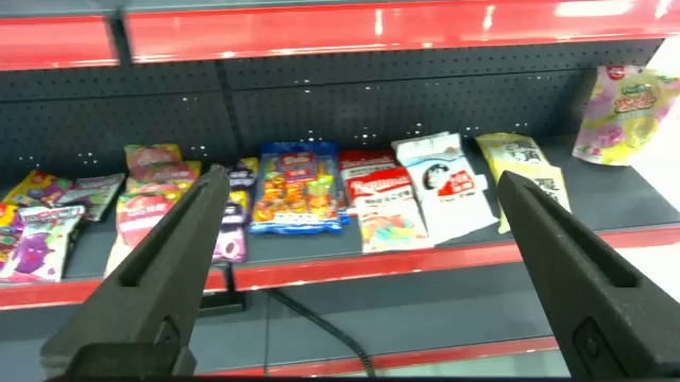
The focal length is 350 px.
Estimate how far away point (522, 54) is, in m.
0.672
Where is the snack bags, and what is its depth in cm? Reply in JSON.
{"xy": [298, 186], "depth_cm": 66.7}
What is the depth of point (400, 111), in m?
0.738
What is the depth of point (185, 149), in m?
0.750
